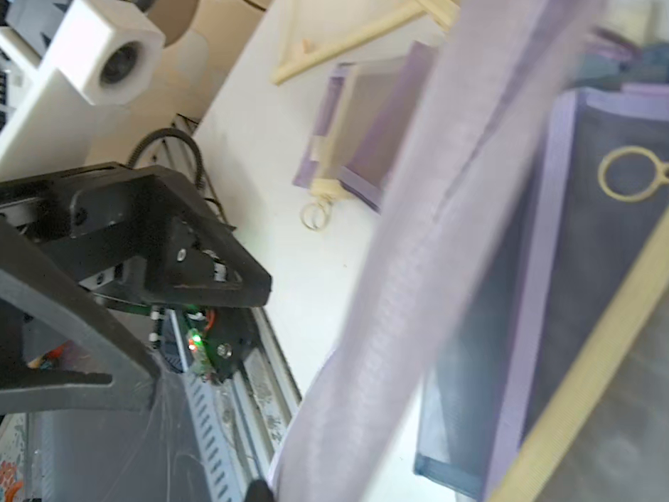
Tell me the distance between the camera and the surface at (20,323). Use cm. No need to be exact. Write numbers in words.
sixteen centimetres
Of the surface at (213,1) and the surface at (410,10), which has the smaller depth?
the surface at (410,10)
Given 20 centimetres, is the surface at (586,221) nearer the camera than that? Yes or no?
no
